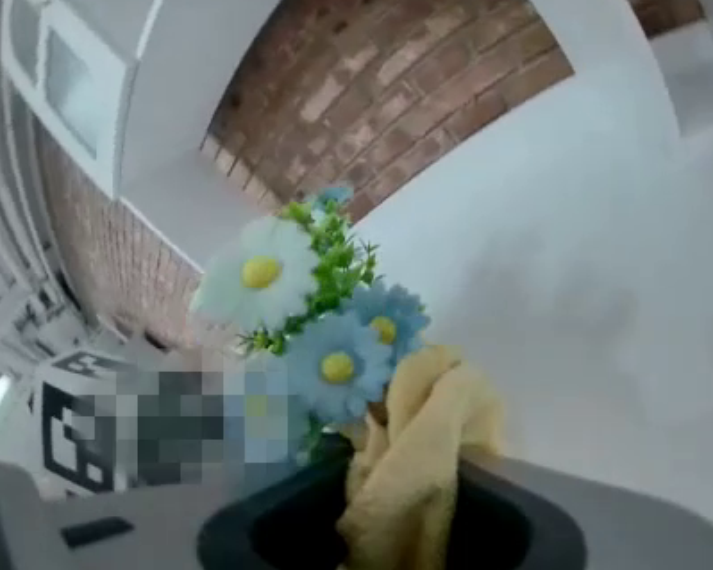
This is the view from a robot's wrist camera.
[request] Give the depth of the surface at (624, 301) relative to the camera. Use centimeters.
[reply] around 13.0 centimeters
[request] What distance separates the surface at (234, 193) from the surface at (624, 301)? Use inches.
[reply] around 30.0 inches
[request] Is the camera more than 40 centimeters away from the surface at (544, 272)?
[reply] nope
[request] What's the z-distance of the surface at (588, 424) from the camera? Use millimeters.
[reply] around 106 millimeters
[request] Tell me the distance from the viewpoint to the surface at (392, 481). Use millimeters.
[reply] around 71 millimeters
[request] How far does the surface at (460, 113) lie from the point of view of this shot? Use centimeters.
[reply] around 46.2 centimeters
